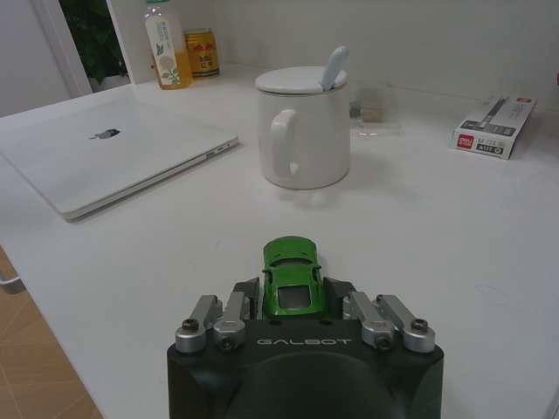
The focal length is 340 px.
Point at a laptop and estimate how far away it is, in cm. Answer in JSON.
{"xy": [114, 153], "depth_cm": 40.7}
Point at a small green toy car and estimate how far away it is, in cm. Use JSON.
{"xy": [290, 273], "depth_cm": 20.8}
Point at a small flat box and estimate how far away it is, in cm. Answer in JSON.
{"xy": [495, 127], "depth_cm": 36.3}
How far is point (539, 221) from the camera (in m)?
0.269
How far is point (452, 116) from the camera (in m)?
0.451
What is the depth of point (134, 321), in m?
0.220
